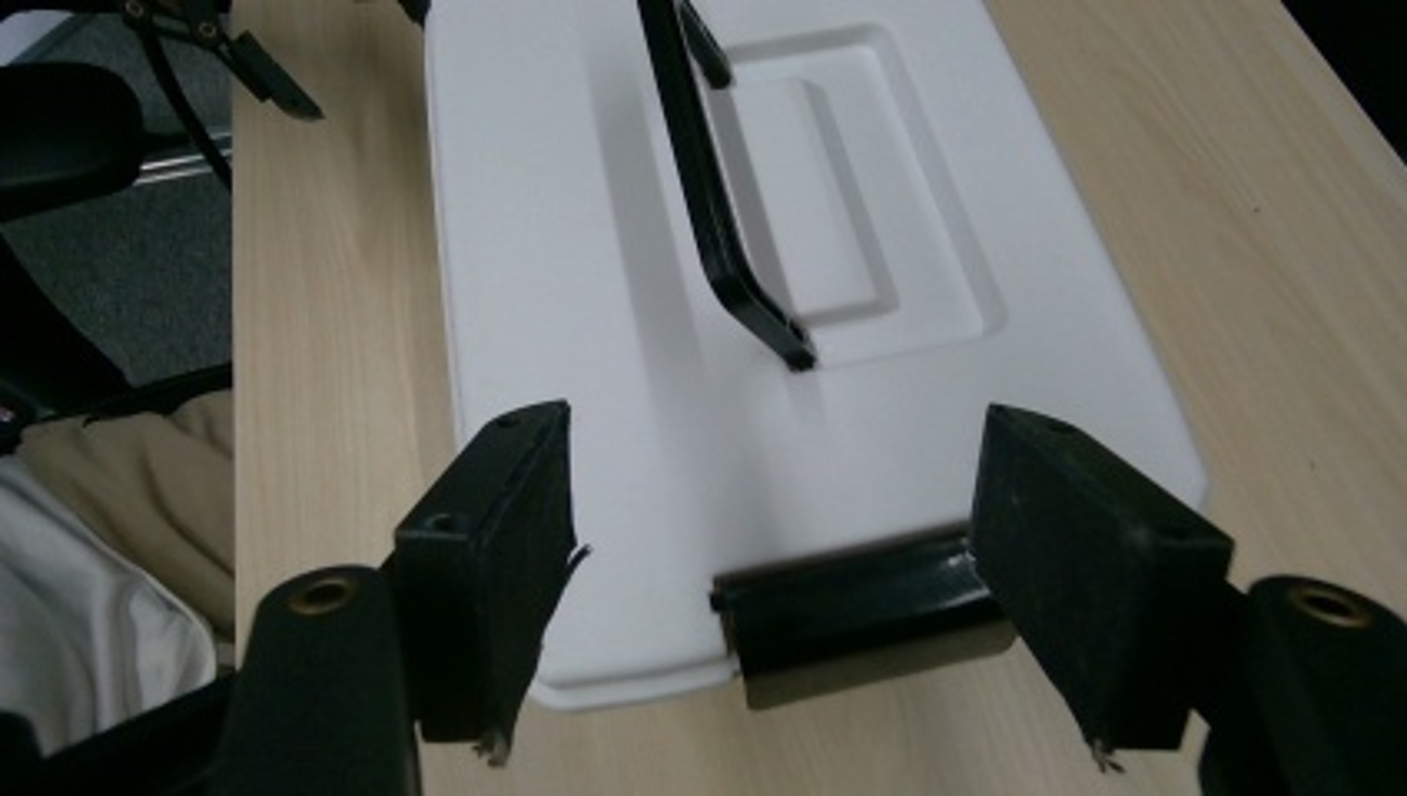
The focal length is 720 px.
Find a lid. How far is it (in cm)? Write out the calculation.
Pixel: (569, 250)
Opposite edges: (452, 379), (1075, 193)
Size in the image = √((1075 − 452)² + (379 − 193)²) = 650 px
Physical size ≈ 17.7 cm
Distance = focal length × physical size ÷ size in the image = 720 × 17.7 ÷ 650 = 19.6 cm
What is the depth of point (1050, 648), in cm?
8.3
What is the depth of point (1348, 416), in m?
0.327
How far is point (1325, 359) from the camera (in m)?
0.339
